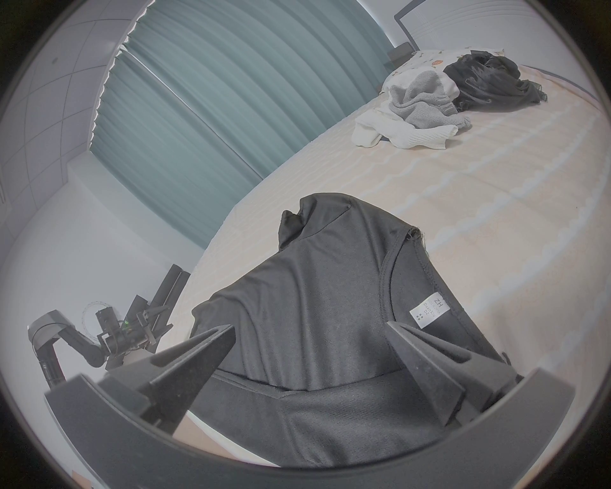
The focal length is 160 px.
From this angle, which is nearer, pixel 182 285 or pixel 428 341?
pixel 428 341

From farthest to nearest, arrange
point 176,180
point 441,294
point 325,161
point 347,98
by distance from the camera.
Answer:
point 176,180, point 347,98, point 325,161, point 441,294

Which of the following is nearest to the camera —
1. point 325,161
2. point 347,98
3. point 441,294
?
point 441,294

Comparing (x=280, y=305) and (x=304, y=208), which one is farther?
(x=304, y=208)

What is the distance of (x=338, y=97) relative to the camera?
43.43 inches

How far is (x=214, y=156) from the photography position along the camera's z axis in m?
1.483

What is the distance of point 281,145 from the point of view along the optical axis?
1417 millimetres

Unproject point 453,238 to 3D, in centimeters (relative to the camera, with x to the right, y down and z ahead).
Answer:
(15.6, -0.6, 13.7)

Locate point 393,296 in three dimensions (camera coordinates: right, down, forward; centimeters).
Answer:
(9.0, 5.3, 15.2)

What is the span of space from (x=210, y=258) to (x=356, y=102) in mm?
1654

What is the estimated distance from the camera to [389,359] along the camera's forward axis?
0.117 meters

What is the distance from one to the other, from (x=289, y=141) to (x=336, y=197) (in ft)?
4.583

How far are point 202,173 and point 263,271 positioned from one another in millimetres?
1872

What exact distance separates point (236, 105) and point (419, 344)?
71.31 inches

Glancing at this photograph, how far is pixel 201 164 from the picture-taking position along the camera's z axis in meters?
1.526

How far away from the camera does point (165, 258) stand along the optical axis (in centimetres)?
190.3

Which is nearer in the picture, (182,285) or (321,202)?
(321,202)

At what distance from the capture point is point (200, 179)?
165.2 centimetres

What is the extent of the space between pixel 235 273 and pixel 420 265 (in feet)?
1.473

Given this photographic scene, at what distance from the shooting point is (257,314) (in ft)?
0.884

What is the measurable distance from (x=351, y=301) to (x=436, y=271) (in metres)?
0.095

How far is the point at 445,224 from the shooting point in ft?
0.496

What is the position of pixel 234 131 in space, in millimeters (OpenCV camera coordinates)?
(-678, -1070, 1316)
